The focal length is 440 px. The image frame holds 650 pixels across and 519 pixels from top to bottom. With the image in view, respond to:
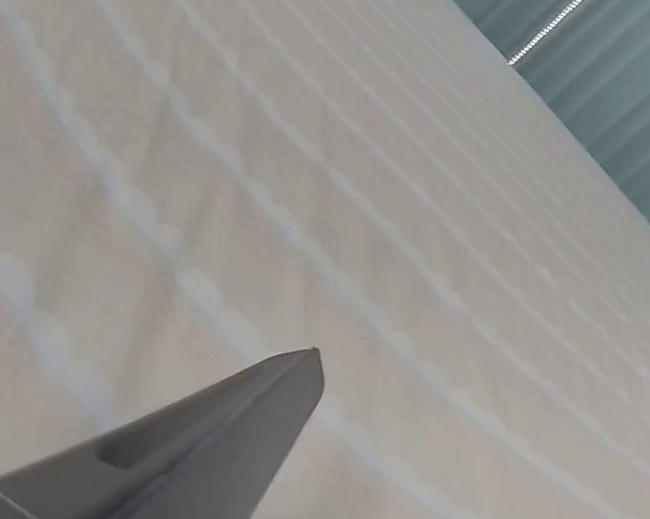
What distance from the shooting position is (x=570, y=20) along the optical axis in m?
1.119

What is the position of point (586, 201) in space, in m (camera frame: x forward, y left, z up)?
(0.723, -0.485, 0.096)

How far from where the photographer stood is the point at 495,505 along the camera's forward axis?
25.9 centimetres

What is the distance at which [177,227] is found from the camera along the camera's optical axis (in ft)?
0.841

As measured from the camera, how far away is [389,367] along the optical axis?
28.5 centimetres

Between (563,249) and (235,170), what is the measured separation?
0.445 meters

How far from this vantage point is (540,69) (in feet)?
4.129

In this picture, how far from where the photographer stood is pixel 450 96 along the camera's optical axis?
0.599 m

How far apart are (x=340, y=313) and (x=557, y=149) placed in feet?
2.525

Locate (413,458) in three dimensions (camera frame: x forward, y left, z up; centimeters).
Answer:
(25.4, -4.3, -11.7)

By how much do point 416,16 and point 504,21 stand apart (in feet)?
2.431

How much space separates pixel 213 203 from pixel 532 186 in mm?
493

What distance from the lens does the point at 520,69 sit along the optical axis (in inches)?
51.05

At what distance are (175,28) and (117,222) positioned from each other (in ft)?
0.602

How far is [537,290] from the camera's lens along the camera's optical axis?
0.434 metres

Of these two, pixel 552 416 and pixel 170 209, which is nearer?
pixel 170 209

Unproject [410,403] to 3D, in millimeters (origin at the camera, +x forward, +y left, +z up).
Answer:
(276, -48, -91)

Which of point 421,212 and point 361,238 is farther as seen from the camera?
point 421,212

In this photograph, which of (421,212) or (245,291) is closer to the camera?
(245,291)

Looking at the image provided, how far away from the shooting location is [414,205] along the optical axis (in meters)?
0.396

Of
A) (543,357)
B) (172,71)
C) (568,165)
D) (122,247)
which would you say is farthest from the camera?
(568,165)

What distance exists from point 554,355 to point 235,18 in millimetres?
440

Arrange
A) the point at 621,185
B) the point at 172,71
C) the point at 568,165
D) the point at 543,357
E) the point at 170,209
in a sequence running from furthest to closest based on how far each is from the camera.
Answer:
the point at 621,185, the point at 568,165, the point at 543,357, the point at 172,71, the point at 170,209
